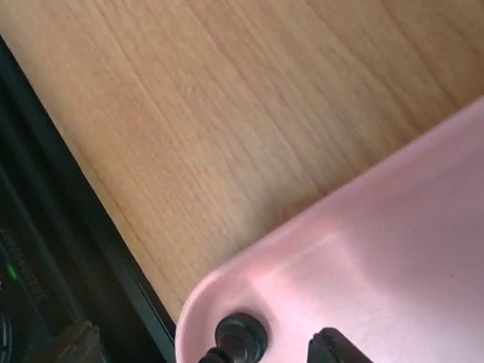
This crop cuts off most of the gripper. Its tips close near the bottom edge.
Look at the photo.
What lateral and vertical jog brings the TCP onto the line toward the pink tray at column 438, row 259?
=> 0.053 metres to the right, 0.011 metres up
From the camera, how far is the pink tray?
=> about 0.105 metres
